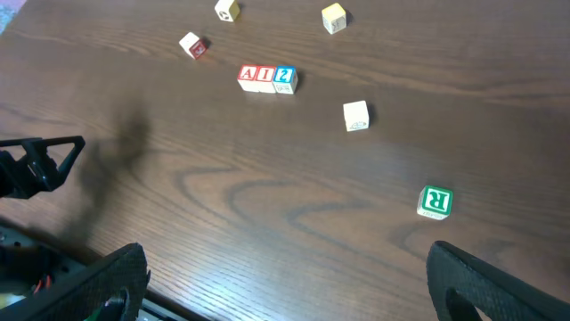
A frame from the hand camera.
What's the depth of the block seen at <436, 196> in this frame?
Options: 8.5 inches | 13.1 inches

13.1 inches

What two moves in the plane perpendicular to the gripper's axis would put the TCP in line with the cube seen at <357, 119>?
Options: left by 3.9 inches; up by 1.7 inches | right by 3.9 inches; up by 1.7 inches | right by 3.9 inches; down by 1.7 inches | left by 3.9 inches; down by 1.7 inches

right by 3.9 inches; down by 1.7 inches

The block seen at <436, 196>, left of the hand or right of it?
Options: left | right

right

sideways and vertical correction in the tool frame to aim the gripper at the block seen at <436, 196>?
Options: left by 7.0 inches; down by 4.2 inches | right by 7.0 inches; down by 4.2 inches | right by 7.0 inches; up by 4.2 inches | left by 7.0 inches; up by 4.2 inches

right by 7.0 inches; down by 4.2 inches

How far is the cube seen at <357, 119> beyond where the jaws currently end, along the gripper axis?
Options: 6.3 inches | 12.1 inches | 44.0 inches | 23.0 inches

12.1 inches

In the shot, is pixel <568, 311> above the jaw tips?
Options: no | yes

no

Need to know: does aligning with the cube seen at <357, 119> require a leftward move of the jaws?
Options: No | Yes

No

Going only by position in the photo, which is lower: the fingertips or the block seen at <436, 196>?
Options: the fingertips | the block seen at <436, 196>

the fingertips

